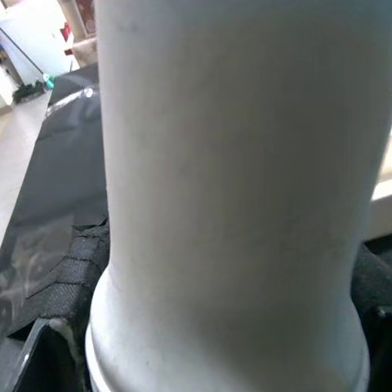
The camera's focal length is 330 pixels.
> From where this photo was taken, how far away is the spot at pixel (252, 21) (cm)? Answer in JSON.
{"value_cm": 4.3}
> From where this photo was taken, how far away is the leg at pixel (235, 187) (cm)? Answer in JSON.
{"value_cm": 5.1}
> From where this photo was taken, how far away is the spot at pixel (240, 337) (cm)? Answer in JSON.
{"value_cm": 6.3}
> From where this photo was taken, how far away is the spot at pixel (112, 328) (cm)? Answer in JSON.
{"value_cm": 6.3}
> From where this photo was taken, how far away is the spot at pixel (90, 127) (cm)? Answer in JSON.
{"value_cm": 43.0}
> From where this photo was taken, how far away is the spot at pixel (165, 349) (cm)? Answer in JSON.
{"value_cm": 6.1}
